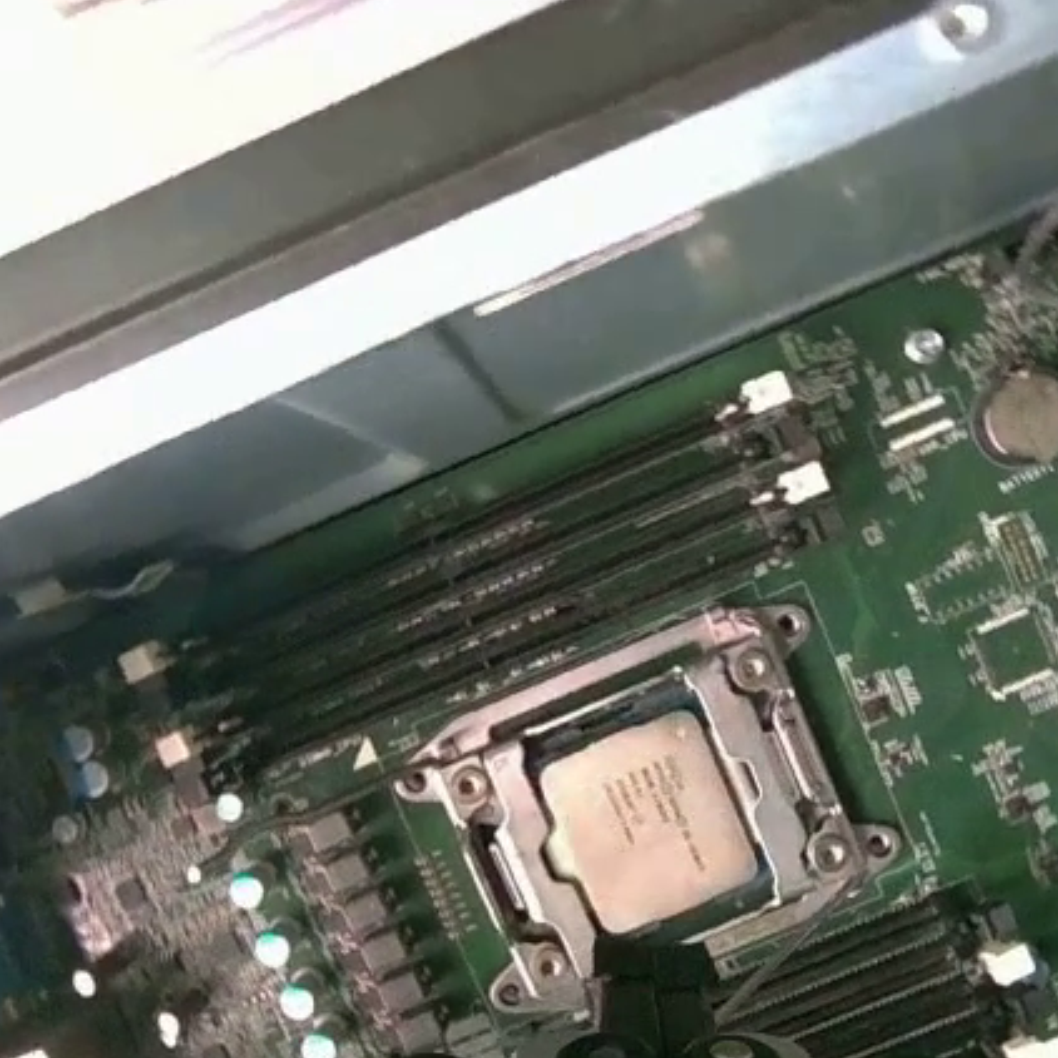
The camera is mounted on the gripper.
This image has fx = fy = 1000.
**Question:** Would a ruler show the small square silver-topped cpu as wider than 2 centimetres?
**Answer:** yes

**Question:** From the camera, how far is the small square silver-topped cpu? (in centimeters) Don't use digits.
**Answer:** twenty-three centimetres

